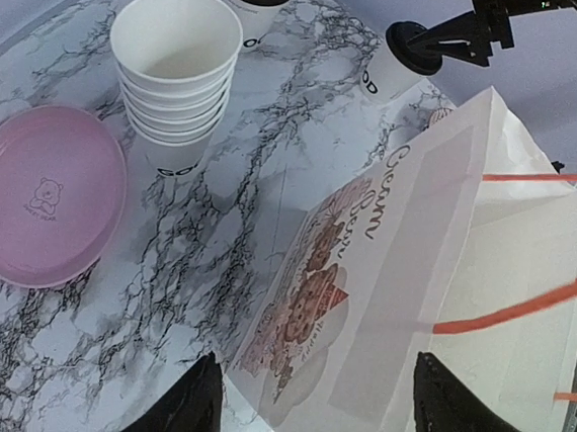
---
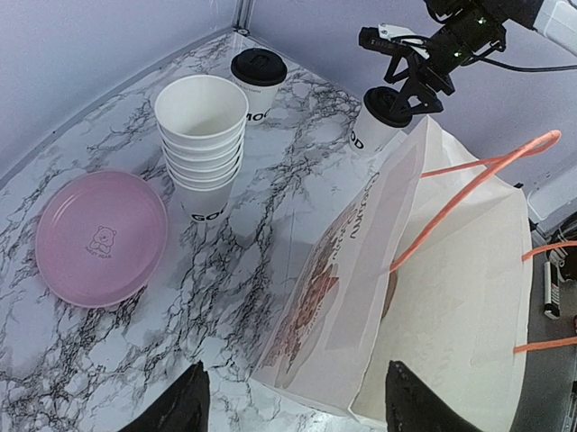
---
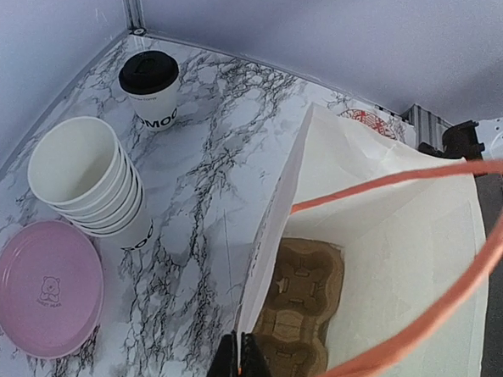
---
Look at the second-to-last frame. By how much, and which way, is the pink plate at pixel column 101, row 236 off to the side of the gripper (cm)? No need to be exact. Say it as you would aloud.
Left: twenty-seven centimetres.
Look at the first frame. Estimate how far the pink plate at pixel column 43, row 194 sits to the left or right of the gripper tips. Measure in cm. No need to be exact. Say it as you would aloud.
Left: twenty-nine centimetres.
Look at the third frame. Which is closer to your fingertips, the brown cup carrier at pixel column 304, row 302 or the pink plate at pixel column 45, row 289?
The brown cup carrier.
